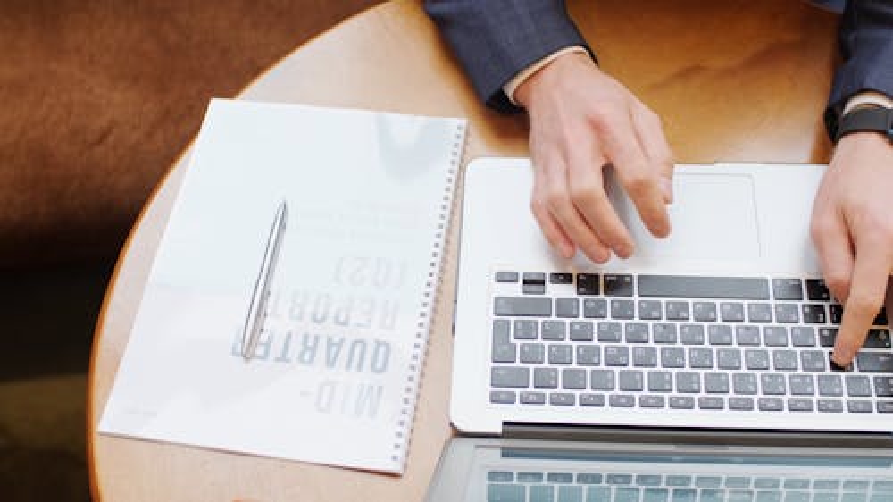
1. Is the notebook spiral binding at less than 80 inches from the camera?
yep
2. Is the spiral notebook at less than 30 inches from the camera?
nope
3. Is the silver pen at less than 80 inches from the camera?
yep
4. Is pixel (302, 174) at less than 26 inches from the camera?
nope
